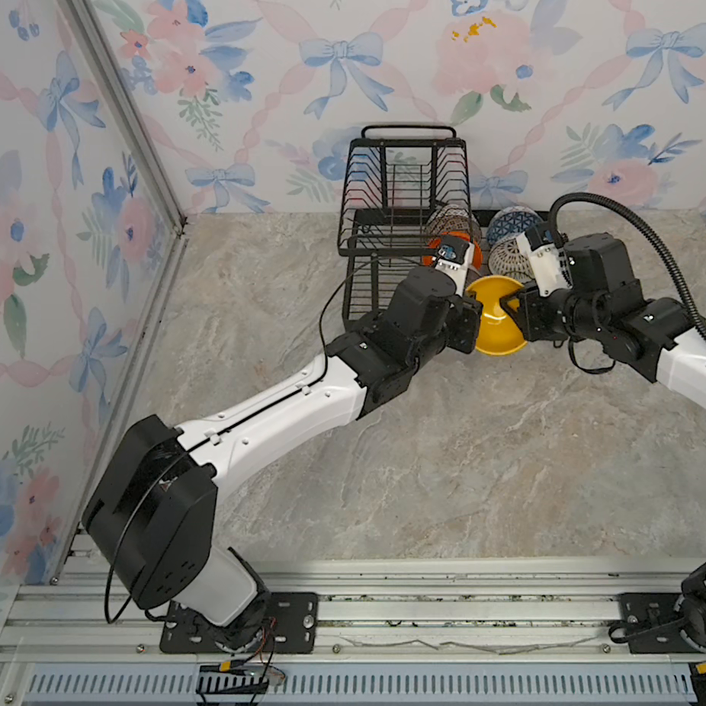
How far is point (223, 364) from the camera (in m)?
1.008
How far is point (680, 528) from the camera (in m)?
0.836
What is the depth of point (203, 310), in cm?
108.0
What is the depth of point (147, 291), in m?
1.171
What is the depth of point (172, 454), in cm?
46.6
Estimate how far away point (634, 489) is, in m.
0.870
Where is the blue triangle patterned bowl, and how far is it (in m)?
(516, 220), 1.155 m
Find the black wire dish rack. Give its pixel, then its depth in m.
(406, 183), 1.205 m
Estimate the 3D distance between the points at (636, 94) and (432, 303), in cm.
68.9
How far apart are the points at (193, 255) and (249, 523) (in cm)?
56.9
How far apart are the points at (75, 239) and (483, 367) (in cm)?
70.4
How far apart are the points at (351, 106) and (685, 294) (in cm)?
71.6
